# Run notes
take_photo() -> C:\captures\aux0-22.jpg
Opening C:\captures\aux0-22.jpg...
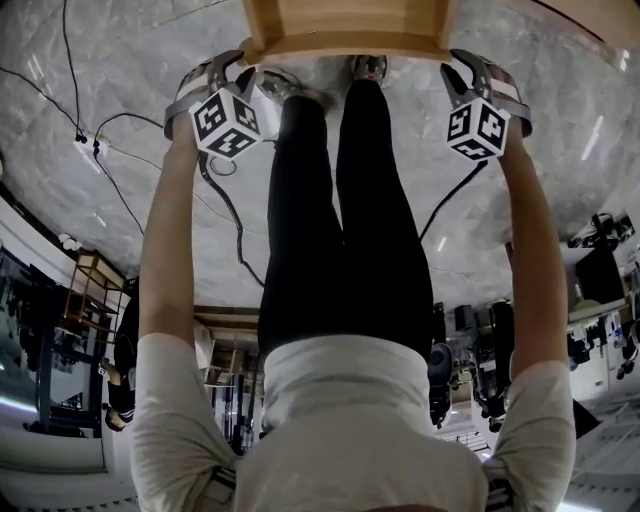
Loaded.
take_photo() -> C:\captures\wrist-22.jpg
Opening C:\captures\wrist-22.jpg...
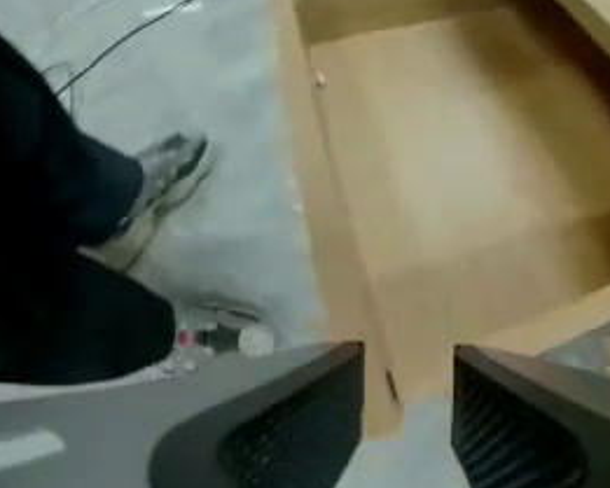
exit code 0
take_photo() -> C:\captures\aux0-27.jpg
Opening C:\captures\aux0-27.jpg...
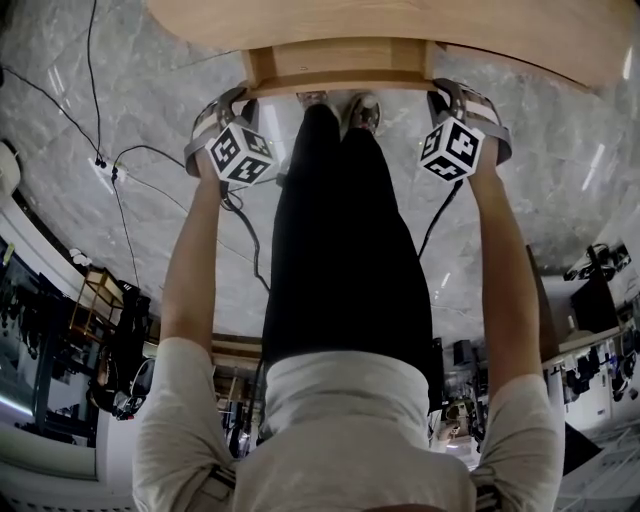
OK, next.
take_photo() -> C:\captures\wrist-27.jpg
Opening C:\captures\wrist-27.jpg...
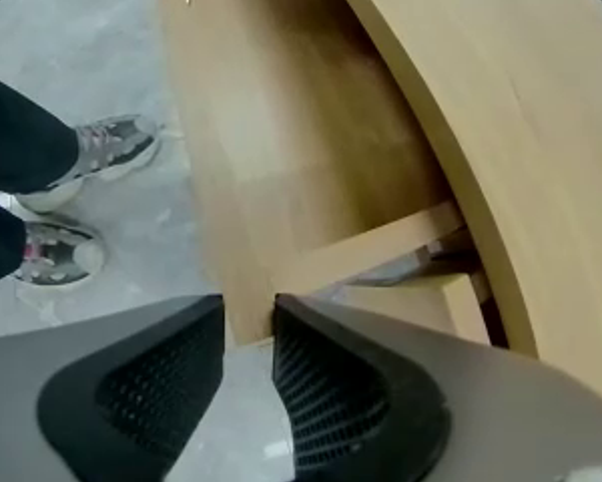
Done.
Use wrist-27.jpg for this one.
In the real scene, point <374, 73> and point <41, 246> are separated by 51 centimetres, point to point.
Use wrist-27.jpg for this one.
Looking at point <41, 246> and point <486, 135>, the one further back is point <41, 246>.
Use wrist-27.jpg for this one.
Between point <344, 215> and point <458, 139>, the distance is 9 centimetres.
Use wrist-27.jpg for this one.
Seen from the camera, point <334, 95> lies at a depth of 20 centimetres.
